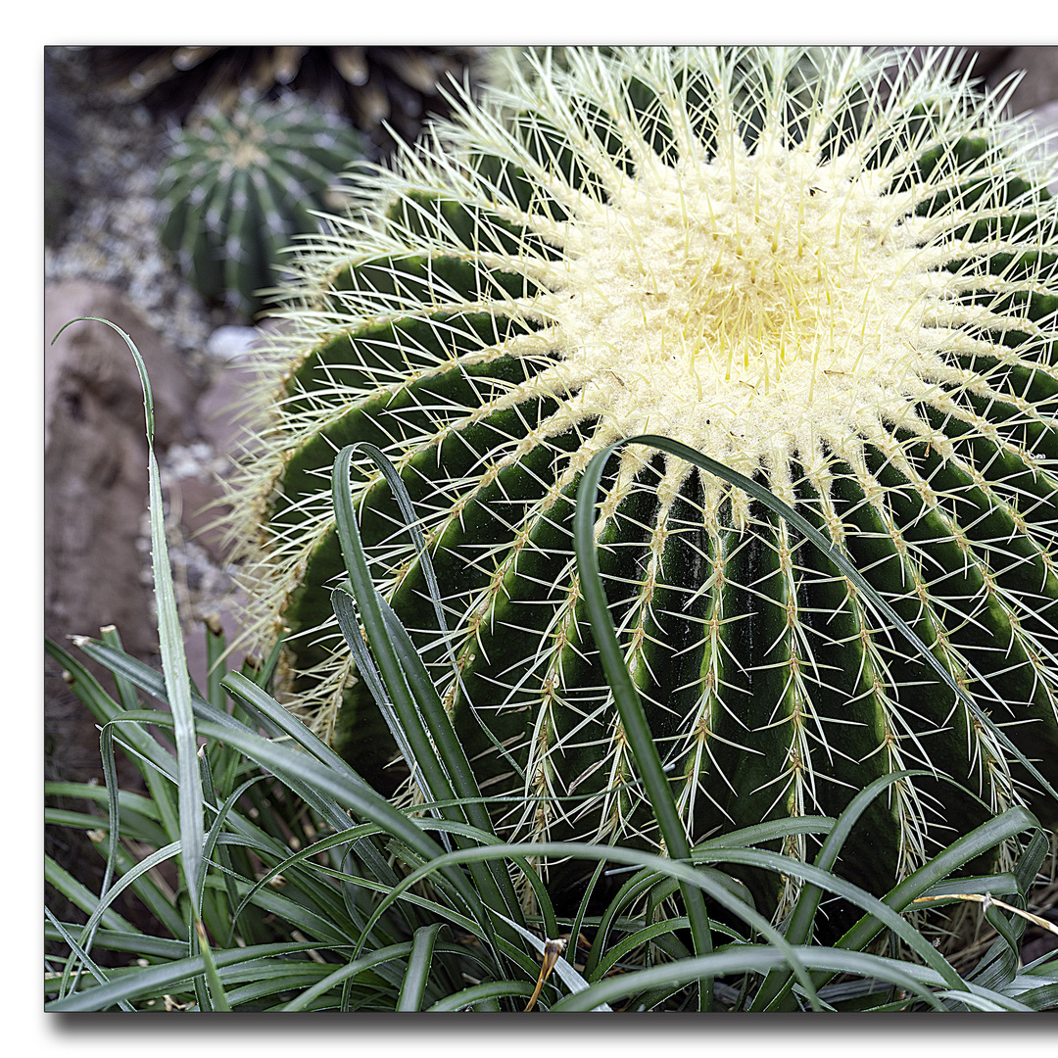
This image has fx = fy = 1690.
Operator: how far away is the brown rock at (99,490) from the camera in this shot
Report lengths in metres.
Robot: 0.916
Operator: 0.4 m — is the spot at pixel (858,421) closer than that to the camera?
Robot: Nope.
